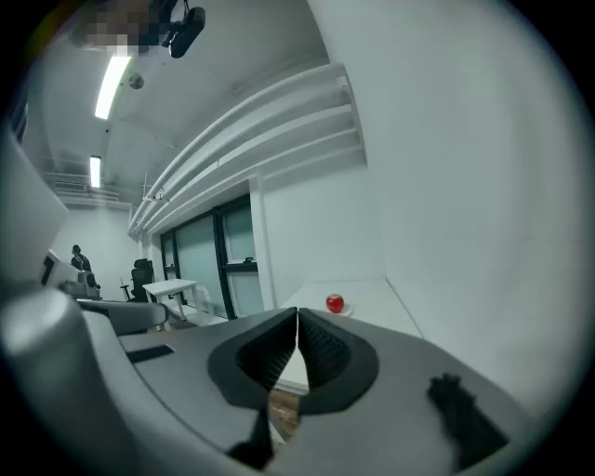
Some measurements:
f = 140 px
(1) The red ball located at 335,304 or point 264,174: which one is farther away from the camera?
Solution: Point 264,174.
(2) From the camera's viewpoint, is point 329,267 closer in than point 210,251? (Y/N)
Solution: Y.
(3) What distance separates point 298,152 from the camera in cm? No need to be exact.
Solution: Approximately 113 centimeters.
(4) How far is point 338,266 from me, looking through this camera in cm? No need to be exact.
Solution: Approximately 100 centimeters.
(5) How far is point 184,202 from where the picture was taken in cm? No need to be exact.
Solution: Approximately 189 centimeters.
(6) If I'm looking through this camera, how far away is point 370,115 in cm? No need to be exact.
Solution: Approximately 50 centimeters.
